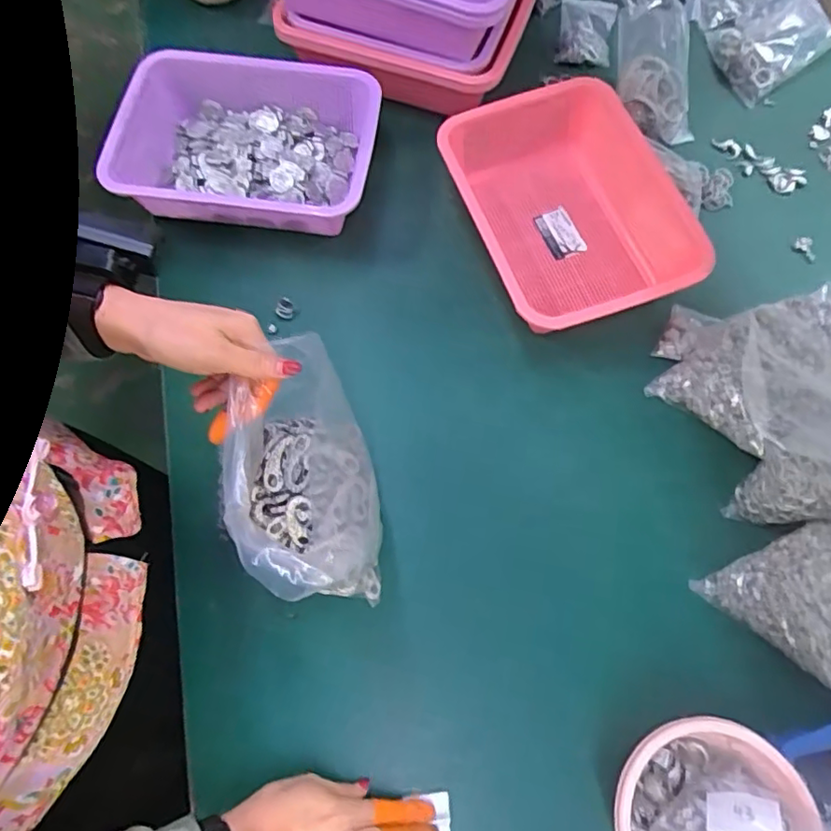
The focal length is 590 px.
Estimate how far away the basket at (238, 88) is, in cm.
72.8
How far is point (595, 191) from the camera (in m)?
0.65
